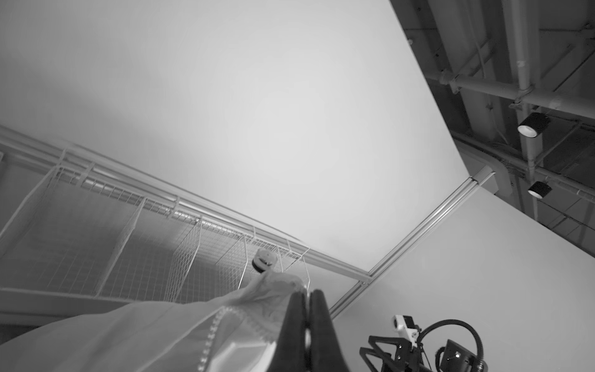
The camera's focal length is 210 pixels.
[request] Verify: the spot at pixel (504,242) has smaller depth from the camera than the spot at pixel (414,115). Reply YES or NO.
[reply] NO.
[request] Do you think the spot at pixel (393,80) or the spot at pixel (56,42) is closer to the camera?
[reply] The spot at pixel (56,42).
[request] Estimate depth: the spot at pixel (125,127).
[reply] 0.363 m.
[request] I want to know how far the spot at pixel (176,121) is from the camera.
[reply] 0.380 m.
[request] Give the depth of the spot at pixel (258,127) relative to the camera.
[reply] 0.432 m.
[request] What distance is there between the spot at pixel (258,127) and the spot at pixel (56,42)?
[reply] 0.289 m.
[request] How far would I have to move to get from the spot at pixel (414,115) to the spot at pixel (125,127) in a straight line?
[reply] 0.626 m.
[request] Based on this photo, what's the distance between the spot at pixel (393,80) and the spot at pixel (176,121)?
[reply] 0.457 m.
